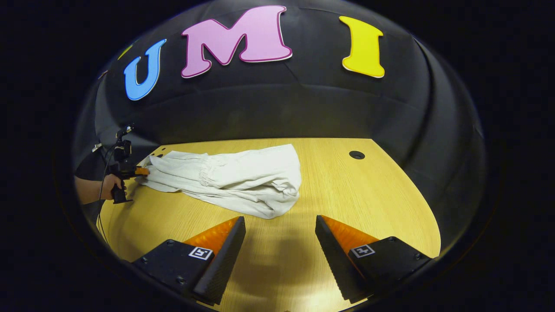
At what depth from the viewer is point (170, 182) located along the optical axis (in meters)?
0.345

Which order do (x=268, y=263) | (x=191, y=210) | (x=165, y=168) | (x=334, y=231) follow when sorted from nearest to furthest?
(x=334, y=231) → (x=268, y=263) → (x=191, y=210) → (x=165, y=168)

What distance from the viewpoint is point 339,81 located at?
344 mm

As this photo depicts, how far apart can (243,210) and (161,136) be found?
676mm

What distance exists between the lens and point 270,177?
29.0 cm

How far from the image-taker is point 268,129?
0.504m

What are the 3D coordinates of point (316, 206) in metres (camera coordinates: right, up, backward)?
(0.079, -0.112, -0.265)

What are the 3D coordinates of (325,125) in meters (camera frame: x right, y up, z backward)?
(0.175, 0.144, -0.478)

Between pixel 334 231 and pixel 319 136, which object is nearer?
pixel 334 231

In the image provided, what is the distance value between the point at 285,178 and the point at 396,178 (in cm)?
32.4

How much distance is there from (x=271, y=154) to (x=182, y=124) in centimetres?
44.5

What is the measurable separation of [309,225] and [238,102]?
44.5cm

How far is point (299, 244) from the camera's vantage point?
19.5 centimetres

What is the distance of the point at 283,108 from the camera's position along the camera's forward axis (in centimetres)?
43.5

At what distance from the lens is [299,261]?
165mm

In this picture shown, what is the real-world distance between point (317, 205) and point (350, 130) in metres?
0.380

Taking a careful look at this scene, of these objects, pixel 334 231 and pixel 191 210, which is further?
pixel 191 210

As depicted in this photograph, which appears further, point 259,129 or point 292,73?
point 259,129

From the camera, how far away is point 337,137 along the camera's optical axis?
1.697 ft

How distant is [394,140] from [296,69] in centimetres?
49.6

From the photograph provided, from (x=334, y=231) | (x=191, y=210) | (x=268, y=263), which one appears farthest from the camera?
(x=191, y=210)

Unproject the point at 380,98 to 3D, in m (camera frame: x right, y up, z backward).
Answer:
(0.374, 0.253, -0.357)

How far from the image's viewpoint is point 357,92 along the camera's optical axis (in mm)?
361
